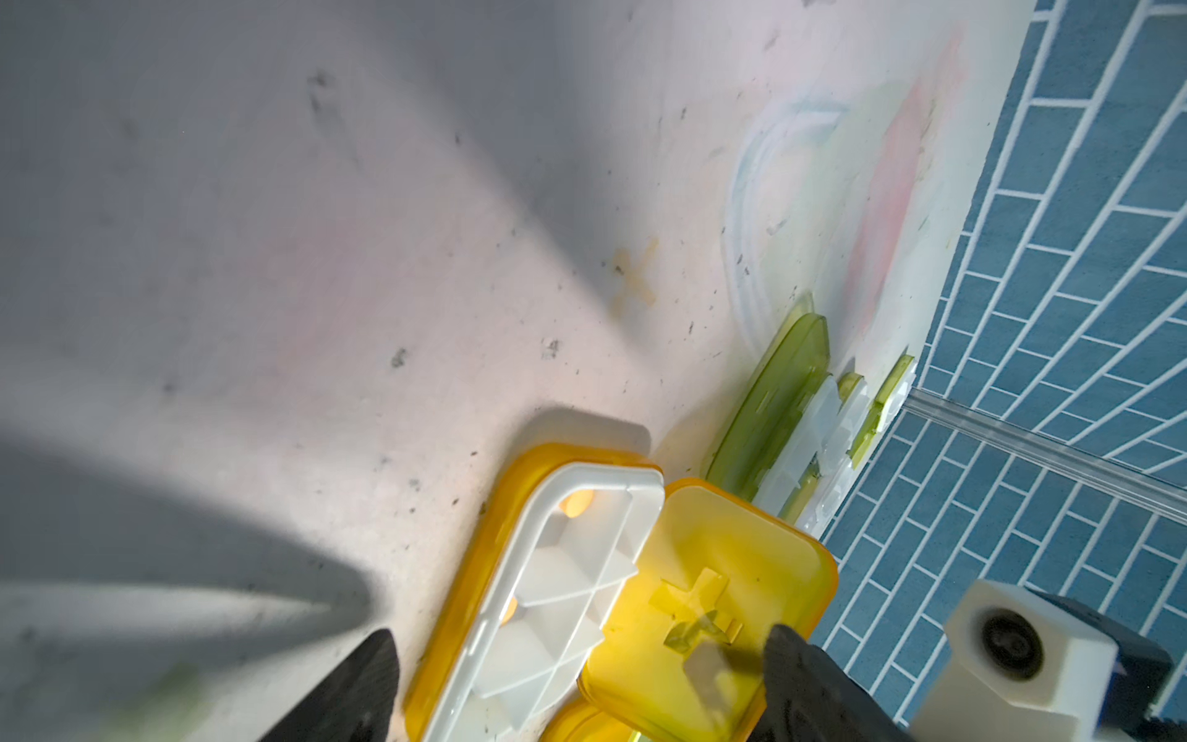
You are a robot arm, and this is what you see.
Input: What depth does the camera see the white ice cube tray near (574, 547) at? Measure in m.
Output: 0.124 m.
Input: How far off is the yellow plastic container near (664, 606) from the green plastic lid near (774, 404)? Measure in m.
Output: 0.120 m.
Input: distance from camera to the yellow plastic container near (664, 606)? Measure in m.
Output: 0.160 m.
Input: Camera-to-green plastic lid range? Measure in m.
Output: 0.224 m.
